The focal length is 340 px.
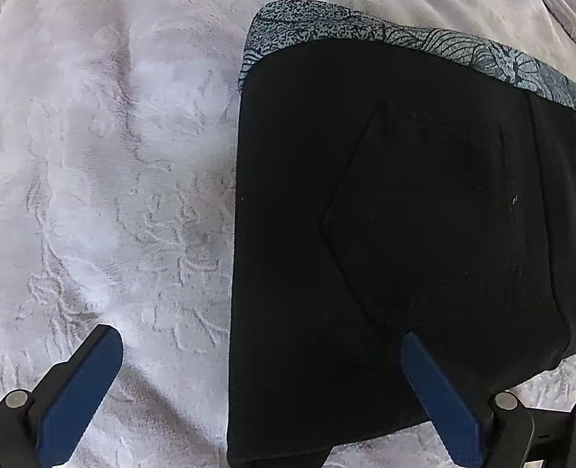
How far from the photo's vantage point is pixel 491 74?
164 millimetres

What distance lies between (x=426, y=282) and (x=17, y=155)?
22.7 centimetres

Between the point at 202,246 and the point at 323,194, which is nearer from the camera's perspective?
the point at 323,194

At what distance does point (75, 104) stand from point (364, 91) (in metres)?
0.157

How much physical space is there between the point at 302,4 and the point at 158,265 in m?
0.146

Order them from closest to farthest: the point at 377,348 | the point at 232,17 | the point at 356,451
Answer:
the point at 377,348
the point at 356,451
the point at 232,17

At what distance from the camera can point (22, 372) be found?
0.128 m

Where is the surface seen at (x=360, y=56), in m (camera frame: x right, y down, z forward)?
(0.036, -0.084, 0.141)

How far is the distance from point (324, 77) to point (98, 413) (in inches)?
7.72

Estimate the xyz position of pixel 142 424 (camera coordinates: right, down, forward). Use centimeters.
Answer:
(-7.0, 9.5, 13.5)

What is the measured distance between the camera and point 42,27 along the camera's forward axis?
157 mm

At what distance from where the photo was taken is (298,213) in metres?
0.127

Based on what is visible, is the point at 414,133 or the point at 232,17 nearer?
the point at 414,133

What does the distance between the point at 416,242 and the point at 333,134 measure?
0.057 m

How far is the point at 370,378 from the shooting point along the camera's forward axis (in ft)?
0.394

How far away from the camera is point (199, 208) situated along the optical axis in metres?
0.158

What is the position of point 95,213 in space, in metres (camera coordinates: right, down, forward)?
(-0.096, -0.010, 0.148)

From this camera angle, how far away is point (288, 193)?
12.7 cm

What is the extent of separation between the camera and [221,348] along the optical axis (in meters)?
0.148

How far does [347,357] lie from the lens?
0.120 metres

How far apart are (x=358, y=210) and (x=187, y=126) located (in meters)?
0.098

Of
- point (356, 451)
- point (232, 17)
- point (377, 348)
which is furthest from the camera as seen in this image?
point (232, 17)

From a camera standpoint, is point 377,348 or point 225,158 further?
point 225,158
